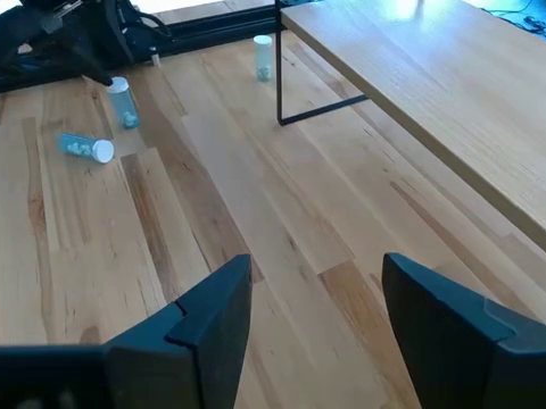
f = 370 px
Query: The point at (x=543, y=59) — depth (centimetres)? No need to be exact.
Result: 31
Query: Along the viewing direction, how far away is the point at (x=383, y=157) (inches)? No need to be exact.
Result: 18
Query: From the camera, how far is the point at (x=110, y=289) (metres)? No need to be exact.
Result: 0.34
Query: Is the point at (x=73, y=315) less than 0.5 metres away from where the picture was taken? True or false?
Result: true
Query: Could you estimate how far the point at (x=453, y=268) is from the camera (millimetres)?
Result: 344
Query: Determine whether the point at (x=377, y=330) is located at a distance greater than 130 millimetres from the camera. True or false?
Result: true
